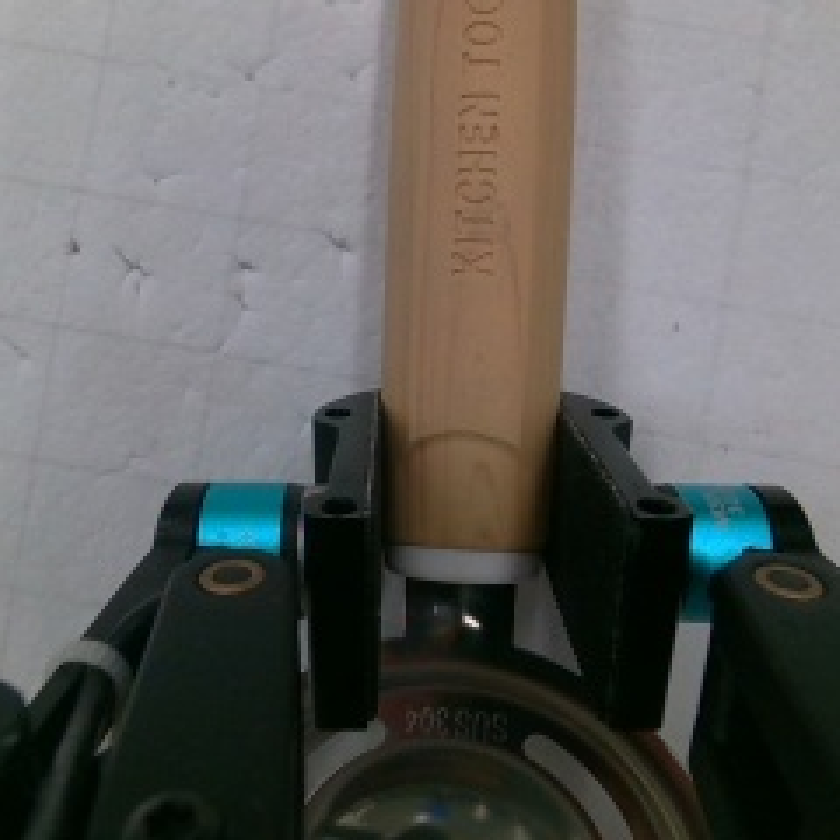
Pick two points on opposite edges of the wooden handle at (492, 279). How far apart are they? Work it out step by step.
Actual size ≈ 2.0 cm
Opposite edges: (388, 276), (566, 282)
Size in pixels = √((566 - 388)² + (282 - 276)²) = 178 px
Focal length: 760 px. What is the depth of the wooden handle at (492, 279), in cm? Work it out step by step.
Distance = focal length × actual size / size in pixels = 760 × 2.0 / 178 = 8.5 cm
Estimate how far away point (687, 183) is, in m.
0.111
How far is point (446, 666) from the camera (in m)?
0.084
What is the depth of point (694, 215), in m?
0.111
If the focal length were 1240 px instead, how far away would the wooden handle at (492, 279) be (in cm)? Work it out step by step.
Distance = focal length × actual size / size in pixels = 1240 × 2.0 / 178 = 13.9 cm
